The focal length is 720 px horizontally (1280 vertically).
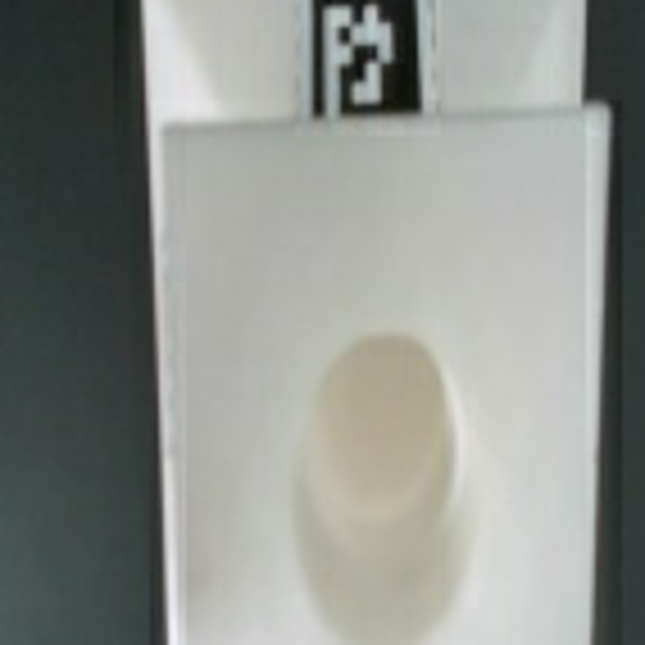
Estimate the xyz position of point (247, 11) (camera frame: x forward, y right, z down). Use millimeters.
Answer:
(143, -15, -35)

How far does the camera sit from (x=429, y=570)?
0.347 feet

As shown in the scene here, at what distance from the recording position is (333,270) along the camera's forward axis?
9.4 cm

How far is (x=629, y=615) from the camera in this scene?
165 millimetres

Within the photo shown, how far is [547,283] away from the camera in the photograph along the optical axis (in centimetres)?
9.3

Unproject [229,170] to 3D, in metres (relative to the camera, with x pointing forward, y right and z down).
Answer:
(0.093, -0.012, -0.011)

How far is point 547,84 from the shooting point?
144mm

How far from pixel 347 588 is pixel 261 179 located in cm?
3.7

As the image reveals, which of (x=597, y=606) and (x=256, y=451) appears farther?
(x=597, y=606)

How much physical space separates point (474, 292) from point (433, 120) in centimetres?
1.4

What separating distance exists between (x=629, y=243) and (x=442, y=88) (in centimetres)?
4.8

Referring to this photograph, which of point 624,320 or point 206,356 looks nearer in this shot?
point 206,356

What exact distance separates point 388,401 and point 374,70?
4.0 cm

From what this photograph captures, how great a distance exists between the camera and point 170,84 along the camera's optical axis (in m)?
0.145

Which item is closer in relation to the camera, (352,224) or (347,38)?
(352,224)

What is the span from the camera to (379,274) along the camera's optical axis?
94 mm

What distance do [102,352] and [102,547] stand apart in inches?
1.02

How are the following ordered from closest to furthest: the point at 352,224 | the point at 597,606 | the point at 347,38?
the point at 352,224 → the point at 347,38 → the point at 597,606

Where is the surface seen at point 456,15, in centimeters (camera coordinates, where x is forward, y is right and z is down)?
(14.1, 2.6, -3.4)

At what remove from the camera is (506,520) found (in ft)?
0.316

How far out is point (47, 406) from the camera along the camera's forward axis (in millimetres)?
161

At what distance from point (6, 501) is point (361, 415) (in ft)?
0.300

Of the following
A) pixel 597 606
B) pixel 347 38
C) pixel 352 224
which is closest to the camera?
pixel 352 224
